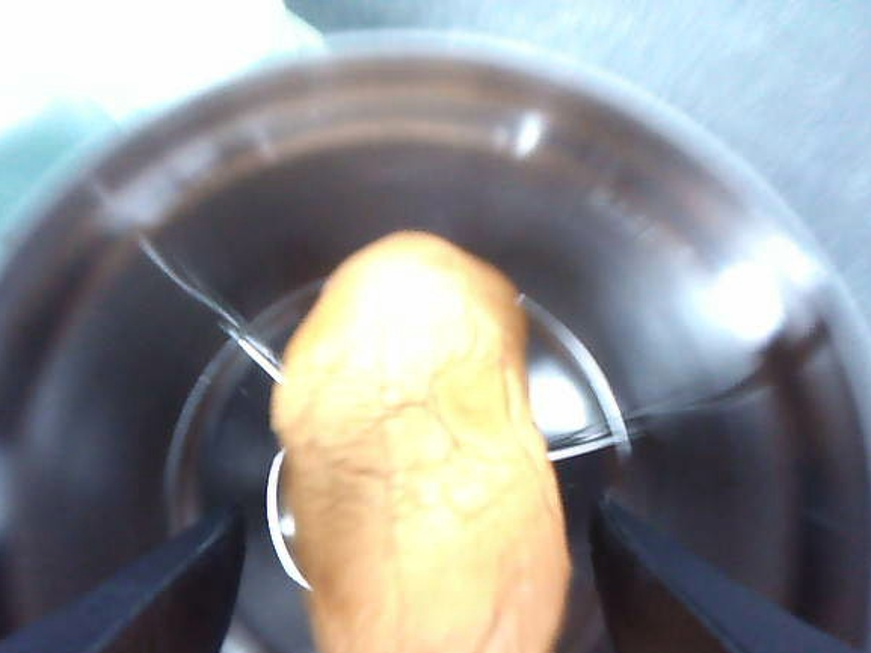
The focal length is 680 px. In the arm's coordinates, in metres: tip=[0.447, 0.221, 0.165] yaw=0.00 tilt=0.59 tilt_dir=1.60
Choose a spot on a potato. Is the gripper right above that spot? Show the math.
Potato: at (427, 549)
Where the gripper would land: (422, 522)
Offset right in the picture ≈ 0.001 m
Offset up in the picture ≈ -0.004 m
Picture right, in the arm's axes = (cos(yaw), sin(yaw)) = (cos(0.00), sin(0.00)) = (1.000, 0.000)
Picture up, in the arm's axes = (-sin(yaw), cos(yaw)) = (0.000, 1.000)
Move = offset right × picture right + offset up × picture up = 0.001 × (1.000, 0.000) + (-0.004) × (0.000, 1.000) = (0.001, -0.004) m
Target = tip + move = (0.447, 0.221) + (0.001, -0.004) = (0.448, 0.217) m
Distance to move = √(0.001² + (-0.004)²) = 0.004 m
Lined up (within 0.02 m)? 0.004 < 0.02, so yes
